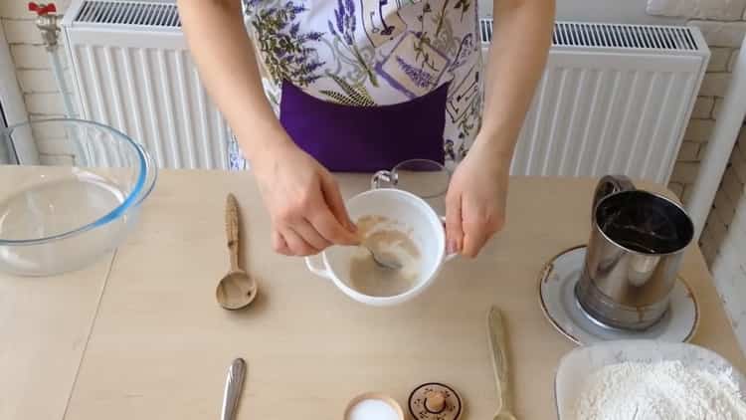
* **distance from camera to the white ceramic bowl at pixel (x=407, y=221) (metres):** 1.5
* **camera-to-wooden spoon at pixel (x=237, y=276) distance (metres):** 1.5
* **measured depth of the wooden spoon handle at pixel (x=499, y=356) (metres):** 1.4
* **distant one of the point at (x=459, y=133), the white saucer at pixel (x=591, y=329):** point at (x=459, y=133)
